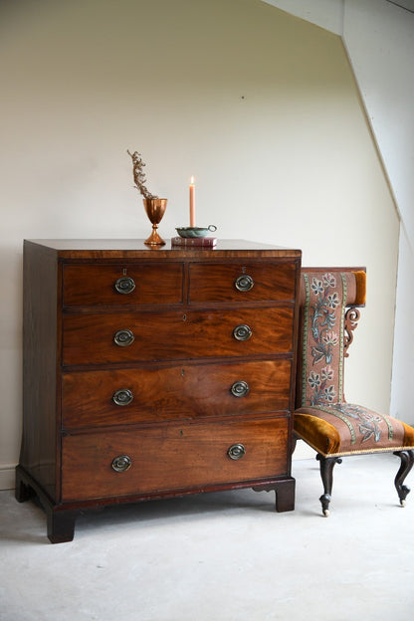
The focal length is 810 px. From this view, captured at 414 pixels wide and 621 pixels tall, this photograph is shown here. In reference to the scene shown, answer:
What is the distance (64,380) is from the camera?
9.93ft

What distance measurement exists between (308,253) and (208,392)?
115 cm

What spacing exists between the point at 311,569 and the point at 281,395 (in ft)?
2.46

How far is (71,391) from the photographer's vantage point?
3047 mm

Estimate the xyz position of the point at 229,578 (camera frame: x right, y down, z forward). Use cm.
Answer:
(8, 94, 284)

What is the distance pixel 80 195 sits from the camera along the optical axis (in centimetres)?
363

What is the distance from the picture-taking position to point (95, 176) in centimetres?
364

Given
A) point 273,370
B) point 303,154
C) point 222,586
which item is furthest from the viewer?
point 303,154

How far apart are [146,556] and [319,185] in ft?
6.71

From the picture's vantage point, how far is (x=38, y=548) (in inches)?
120

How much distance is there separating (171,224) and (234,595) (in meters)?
1.76

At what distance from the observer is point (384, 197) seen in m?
4.23

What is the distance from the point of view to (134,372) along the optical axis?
10.3 ft

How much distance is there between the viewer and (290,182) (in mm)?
4020

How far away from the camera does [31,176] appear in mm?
3545

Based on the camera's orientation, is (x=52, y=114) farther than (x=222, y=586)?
Yes

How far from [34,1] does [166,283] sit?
138cm

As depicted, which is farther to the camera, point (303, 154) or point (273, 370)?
point (303, 154)

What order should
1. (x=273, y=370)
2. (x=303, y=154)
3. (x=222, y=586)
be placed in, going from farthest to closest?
1. (x=303, y=154)
2. (x=273, y=370)
3. (x=222, y=586)

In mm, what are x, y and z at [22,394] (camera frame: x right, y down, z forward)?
(-827, 377, 3629)

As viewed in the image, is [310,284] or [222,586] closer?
[222,586]

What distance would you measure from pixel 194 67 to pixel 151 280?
3.98ft

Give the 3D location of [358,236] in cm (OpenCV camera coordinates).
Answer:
(79, -38, 420)
